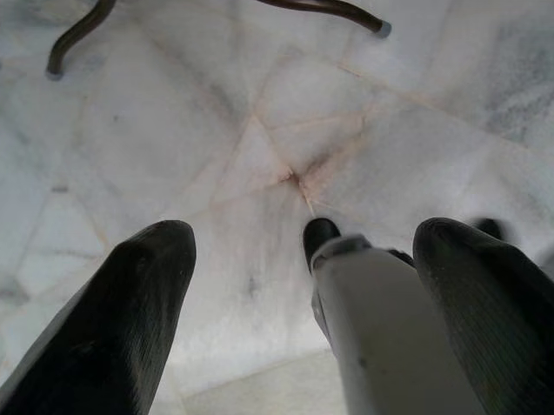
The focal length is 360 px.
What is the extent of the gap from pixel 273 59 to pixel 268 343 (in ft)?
1.732

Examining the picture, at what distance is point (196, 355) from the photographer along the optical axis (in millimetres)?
672

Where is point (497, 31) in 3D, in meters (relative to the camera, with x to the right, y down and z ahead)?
(0.391, -0.312, 0.619)

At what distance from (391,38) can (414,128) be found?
0.169 metres

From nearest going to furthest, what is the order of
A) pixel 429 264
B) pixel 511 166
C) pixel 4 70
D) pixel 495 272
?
pixel 495 272
pixel 429 264
pixel 511 166
pixel 4 70

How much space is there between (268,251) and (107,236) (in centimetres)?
31.6

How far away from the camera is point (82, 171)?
69.0cm

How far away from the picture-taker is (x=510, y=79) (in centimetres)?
61.7

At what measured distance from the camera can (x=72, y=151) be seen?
0.692 m

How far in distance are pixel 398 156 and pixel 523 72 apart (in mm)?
261

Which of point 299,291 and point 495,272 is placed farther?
point 299,291

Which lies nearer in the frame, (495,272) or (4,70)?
(495,272)

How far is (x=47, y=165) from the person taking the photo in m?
0.698

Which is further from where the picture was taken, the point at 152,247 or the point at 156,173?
the point at 156,173

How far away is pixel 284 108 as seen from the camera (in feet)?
2.142

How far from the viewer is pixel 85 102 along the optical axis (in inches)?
27.10

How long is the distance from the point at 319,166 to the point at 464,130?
0.266 m

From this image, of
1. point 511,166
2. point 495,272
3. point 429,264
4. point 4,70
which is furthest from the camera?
point 4,70

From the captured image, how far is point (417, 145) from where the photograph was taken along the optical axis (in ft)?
2.072

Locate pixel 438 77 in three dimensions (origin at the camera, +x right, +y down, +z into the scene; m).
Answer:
(0.291, -0.233, 0.629)

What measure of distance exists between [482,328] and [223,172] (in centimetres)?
61.4

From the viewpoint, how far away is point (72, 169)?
692 mm

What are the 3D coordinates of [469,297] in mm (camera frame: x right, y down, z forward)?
(41, 19, 75)
